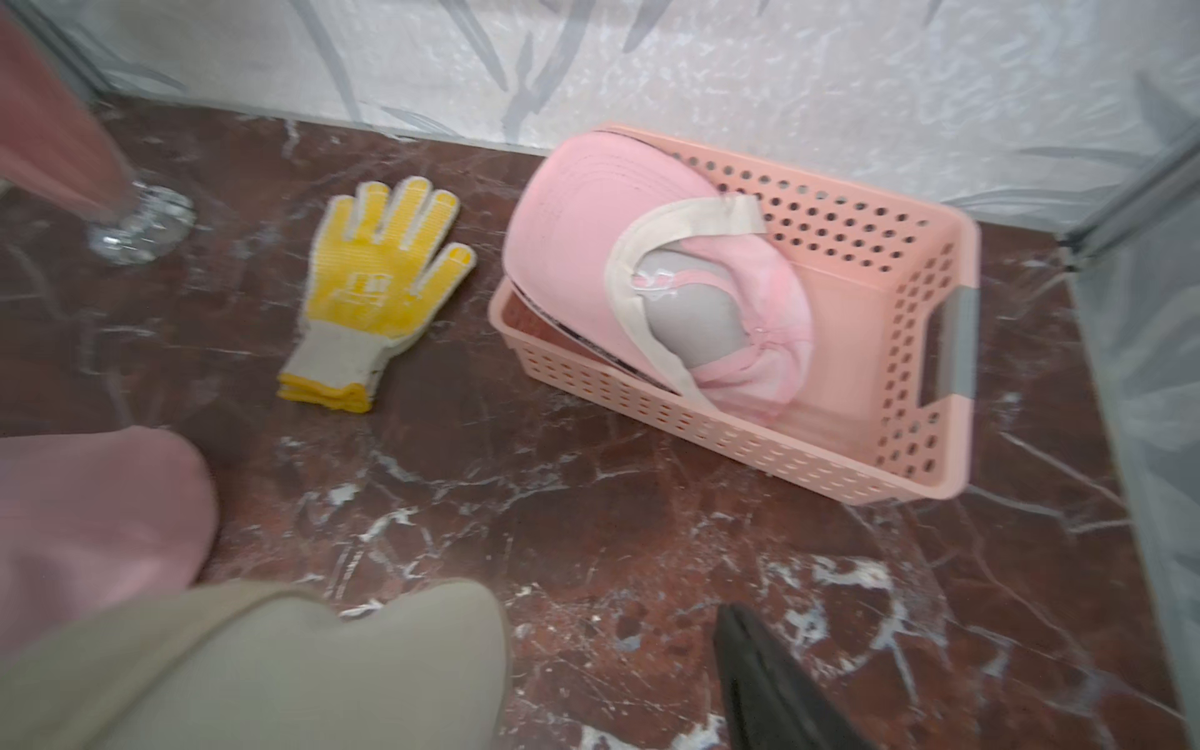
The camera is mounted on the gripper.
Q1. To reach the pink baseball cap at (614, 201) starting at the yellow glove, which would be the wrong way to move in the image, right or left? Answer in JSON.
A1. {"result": "left"}

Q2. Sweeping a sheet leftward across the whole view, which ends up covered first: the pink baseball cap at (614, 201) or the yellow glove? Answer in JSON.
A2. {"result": "the pink baseball cap"}

